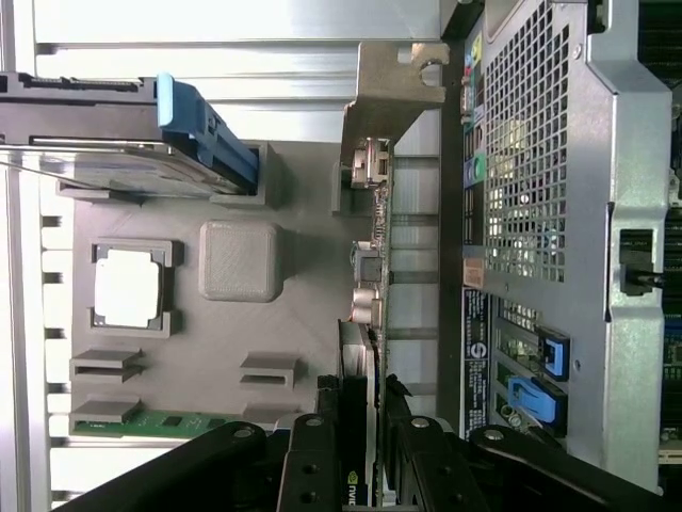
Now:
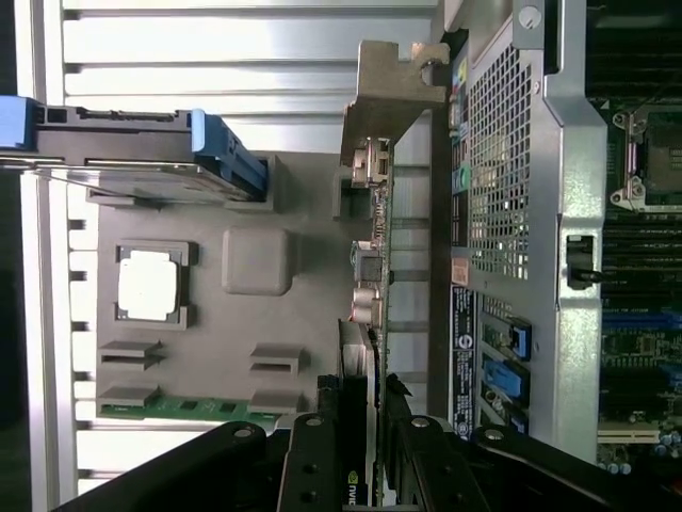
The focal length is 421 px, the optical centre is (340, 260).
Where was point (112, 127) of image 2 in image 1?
[63, 98]
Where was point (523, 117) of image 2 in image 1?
[558, 90]
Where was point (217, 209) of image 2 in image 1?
[204, 204]
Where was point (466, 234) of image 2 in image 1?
[481, 231]
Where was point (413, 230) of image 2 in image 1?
[420, 228]
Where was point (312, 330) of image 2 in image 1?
[309, 337]
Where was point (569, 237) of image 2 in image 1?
[623, 231]
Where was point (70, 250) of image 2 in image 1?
[43, 249]
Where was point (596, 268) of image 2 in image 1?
[656, 269]
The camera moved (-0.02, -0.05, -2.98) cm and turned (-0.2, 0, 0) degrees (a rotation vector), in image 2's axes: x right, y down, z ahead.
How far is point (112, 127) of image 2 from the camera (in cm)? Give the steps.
In image 1: (63, 98)
Lens distortion: small
Without the rotation = (63, 98) rotated by (0.2, 0, 0) degrees = (63, 96)
Shift in x = 63 - 112 = -49 px
Pixels from centre = 63 - 340 = -277 px
Depth = (focal length * move right - pixels from centre * move ahead) / shift = (421 * (-0.02) - (-277) * (-2.98)) / (-49) = (-8.42 - 825.46) / (-49) = -833.88 / (-49) = 17.0 cm
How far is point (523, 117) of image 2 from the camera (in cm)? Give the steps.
In image 1: (558, 90)
Lens distortion: small
Without the rotation = (558, 90) rotated by (0.2, 0, 0) degrees = (558, 88)
Shift in x = 558 - 523 = 35 px
Pixels from centre = 558 - 340 = 218 px
Depth = (focal length * move right - pixels from centre * move ahead) / shift = (421 * (-0.02) - 218 * (-2.98)) / 35 = (-8.42 - (-649.64)) / 35 = 641.22 / 35 = 18.3 cm
